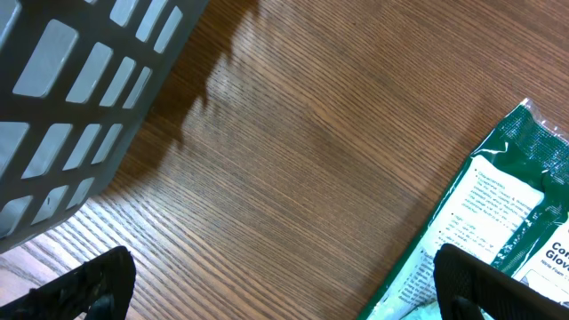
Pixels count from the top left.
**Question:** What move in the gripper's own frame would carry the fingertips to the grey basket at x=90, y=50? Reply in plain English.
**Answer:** Reaching the grey basket means the fingers travel 8.4 cm left, 6.1 cm up and 6.2 cm forward.

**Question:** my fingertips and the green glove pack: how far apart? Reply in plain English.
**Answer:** Distance from the claw tips to the green glove pack is estimated at 17.7 cm.

